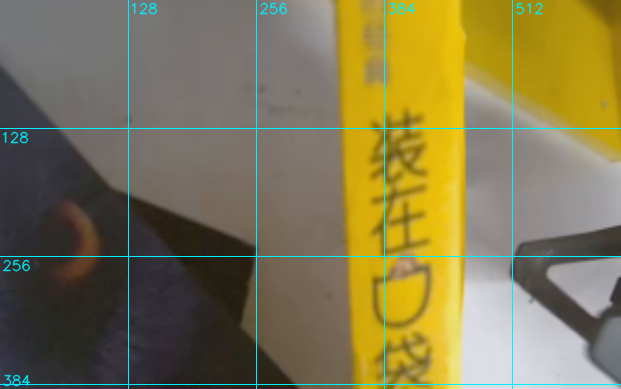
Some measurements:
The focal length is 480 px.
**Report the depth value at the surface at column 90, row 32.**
17 cm

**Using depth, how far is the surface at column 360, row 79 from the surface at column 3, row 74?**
11 cm

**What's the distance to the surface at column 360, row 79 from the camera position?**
5 cm

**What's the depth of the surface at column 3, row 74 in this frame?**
12 cm

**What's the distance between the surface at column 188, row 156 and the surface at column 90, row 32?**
4 cm

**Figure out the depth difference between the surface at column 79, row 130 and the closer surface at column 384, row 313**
11 cm

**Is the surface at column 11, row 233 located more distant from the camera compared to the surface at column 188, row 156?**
no

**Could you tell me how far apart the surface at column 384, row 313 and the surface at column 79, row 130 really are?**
14 cm

